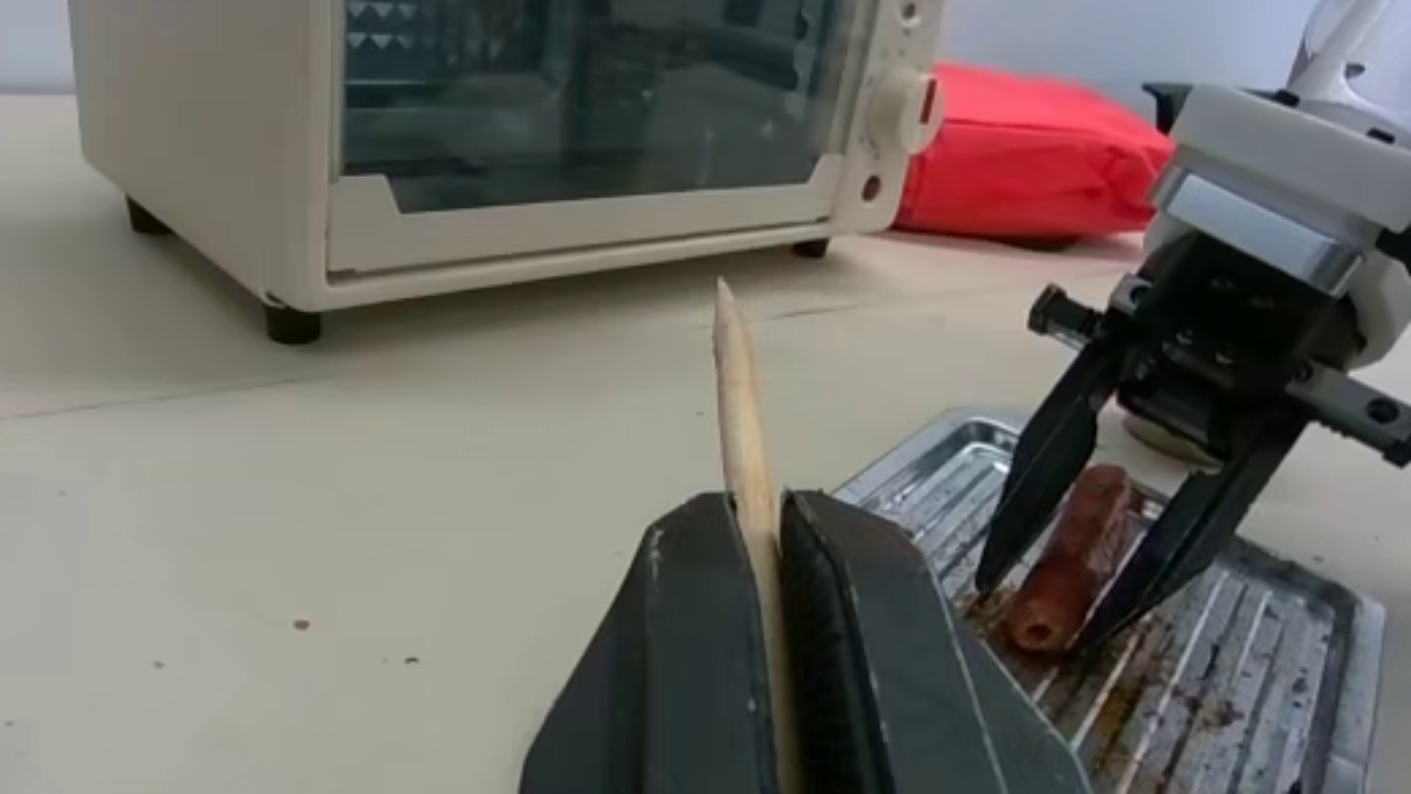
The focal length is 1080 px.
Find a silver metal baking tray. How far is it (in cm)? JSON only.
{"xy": [1217, 724], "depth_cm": 24.7}
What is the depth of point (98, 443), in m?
0.289
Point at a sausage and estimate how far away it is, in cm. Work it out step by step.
Location: (1073, 570)
Endpoints: (1046, 546), (1108, 579)
Size in the image = sqrt((1108 - 1046)**2 + (579 - 546)**2) = 70 px
True size ~ 1.7 cm
Depth = focal length * true size / size in the image = 1080 * 1.7 / 70 = 26.2 cm
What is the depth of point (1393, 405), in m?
0.250
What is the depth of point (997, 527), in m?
0.281
